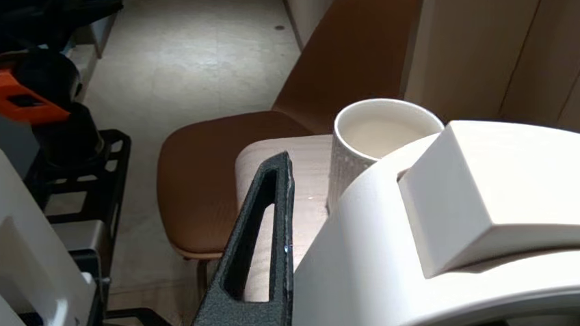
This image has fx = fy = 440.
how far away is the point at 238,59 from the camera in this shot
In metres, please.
about 2.65 meters
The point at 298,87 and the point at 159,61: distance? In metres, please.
about 1.77 meters
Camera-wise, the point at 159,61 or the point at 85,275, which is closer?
the point at 85,275
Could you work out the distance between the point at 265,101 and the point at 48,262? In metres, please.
about 1.84 meters
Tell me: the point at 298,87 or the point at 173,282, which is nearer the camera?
the point at 298,87
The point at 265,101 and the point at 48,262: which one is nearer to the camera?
the point at 48,262
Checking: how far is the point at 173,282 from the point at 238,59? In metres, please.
about 1.64 meters
